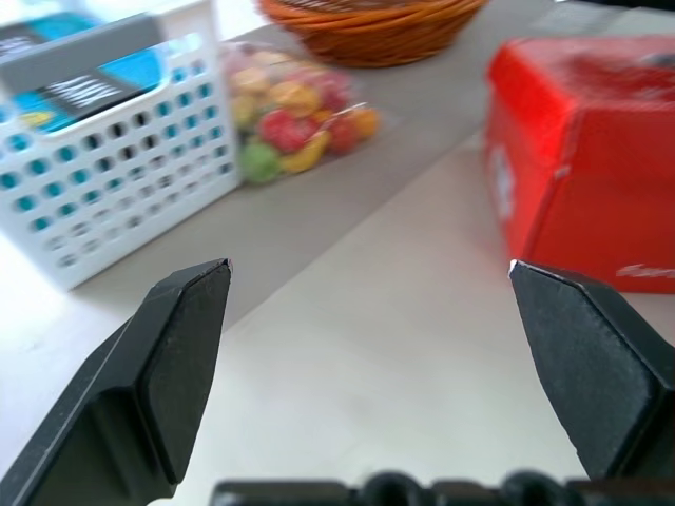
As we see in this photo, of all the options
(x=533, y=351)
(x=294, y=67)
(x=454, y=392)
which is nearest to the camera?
(x=533, y=351)

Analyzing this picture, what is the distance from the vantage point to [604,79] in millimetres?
191

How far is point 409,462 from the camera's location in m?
0.174

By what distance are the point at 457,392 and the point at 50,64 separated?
234 mm

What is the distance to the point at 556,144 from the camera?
182mm

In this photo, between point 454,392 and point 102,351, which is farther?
point 454,392

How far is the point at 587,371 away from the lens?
7.3 cm

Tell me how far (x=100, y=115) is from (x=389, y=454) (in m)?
0.217

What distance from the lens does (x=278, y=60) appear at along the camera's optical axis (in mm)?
324

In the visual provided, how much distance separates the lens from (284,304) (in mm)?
238

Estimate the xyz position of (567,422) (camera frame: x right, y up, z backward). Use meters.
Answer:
(0.044, -0.032, -0.079)

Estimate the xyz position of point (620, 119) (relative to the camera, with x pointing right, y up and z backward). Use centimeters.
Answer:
(11.4, 5.5, -16.7)

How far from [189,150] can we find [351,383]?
17.5cm

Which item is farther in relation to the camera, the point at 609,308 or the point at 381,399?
the point at 381,399

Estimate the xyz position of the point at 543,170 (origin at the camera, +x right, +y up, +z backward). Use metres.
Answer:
(0.096, 0.040, -0.193)

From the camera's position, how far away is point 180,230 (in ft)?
0.940

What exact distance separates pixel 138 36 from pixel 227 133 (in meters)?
0.085

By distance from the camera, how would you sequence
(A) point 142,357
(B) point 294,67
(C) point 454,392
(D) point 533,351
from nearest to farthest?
1. (A) point 142,357
2. (D) point 533,351
3. (C) point 454,392
4. (B) point 294,67

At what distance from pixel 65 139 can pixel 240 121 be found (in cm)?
11.5

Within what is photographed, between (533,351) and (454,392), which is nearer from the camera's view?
(533,351)

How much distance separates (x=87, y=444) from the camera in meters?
0.056

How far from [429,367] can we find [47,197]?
0.708 feet

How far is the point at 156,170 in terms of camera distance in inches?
10.02
